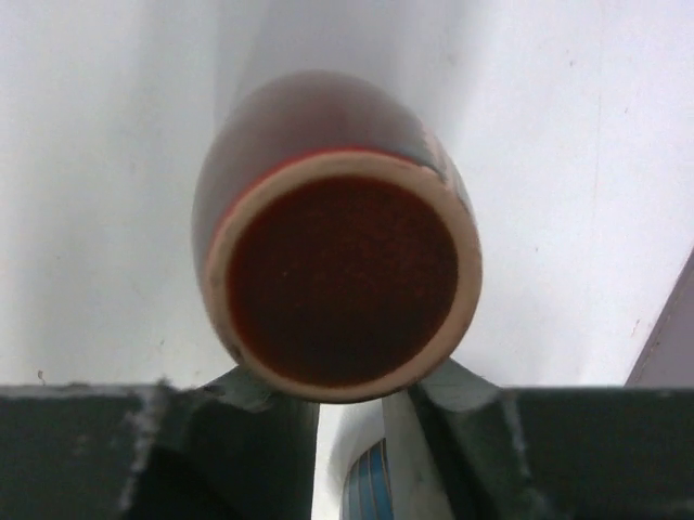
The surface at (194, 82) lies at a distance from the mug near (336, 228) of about 9cm.
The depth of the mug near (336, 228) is 7cm.
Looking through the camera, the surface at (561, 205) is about 16cm away.
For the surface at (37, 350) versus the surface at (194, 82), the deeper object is the surface at (37, 350).
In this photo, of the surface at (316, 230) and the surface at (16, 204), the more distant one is the surface at (16, 204).
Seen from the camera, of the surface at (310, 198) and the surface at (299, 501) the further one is the surface at (299, 501).
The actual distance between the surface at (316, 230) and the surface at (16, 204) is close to 12cm.
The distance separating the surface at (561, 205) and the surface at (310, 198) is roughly 13cm.
